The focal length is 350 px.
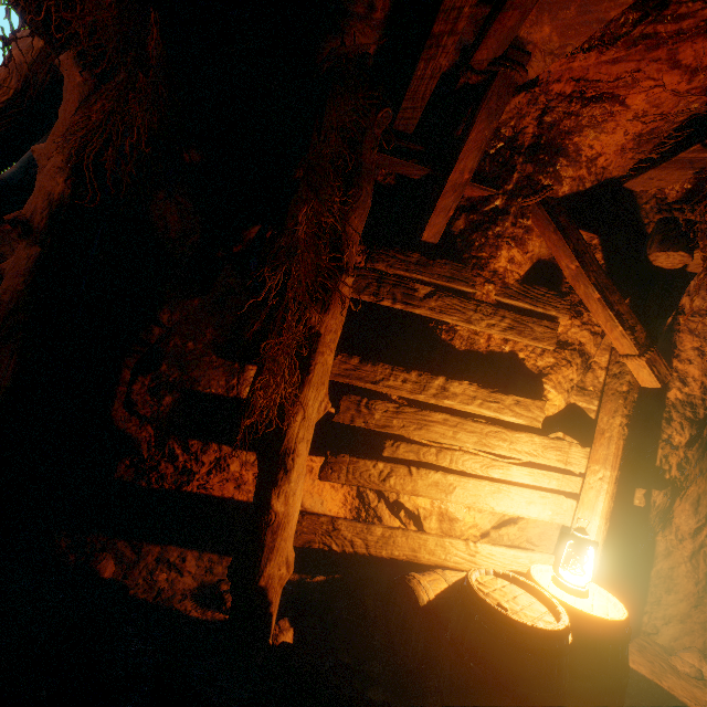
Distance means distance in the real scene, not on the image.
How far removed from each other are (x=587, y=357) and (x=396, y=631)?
2850mm

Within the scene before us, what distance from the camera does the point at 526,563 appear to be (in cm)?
309

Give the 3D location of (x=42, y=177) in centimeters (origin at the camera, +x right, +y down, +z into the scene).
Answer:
(-209, -119, 238)

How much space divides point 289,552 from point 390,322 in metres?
2.03

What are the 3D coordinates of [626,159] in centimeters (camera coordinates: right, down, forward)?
(206, -146, 266)

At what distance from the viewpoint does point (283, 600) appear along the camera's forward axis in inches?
126

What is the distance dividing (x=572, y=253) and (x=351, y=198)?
1736 mm

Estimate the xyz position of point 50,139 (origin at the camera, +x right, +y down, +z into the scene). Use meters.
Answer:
(-2.10, -1.48, 2.45)

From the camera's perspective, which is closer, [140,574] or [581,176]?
[581,176]

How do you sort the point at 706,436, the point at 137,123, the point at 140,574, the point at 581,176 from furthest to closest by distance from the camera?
the point at 706,436, the point at 140,574, the point at 581,176, the point at 137,123

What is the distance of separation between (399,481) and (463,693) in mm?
1298

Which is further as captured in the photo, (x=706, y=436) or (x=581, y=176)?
(x=706, y=436)

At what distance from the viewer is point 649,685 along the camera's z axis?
331 centimetres

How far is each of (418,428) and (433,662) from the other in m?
1.63

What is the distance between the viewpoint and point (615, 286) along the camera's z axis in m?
3.01

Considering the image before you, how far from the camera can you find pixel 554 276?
3.24 meters

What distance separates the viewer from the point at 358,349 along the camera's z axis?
10.7ft

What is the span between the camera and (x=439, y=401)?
2.99 m

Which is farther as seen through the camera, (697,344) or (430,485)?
(697,344)

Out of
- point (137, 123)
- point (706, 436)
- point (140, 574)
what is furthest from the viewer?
point (706, 436)

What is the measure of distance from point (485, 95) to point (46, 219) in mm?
2967

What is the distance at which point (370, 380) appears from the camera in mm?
2898

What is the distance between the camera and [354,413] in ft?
9.49
